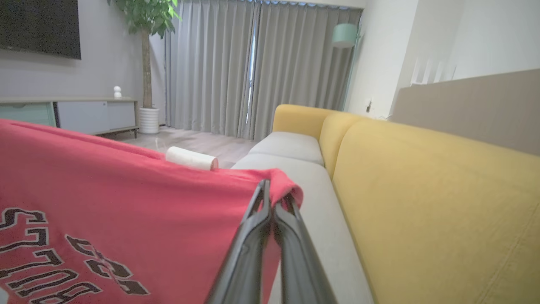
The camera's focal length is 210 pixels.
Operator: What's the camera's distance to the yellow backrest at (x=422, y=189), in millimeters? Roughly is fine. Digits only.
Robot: 406
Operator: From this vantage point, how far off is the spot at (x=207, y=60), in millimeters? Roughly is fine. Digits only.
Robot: 3428
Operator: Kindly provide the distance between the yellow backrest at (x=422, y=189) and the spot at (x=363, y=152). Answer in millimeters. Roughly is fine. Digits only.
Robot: 417
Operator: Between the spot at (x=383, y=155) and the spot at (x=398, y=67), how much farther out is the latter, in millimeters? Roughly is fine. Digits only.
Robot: 740
